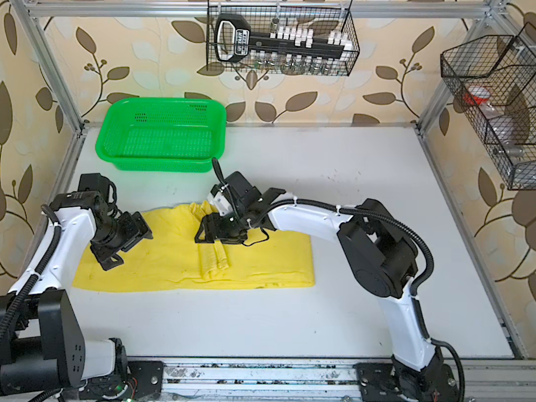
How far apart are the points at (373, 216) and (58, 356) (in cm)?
46.8
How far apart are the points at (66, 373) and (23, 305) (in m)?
0.096
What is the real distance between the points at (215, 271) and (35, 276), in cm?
49.1
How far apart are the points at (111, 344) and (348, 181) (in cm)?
76.4
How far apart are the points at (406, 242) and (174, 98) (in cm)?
83.3
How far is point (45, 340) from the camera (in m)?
0.420
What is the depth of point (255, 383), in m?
0.765
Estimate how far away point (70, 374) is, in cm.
43.0
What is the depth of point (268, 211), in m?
0.690
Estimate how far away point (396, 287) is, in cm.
54.2
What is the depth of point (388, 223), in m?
0.570
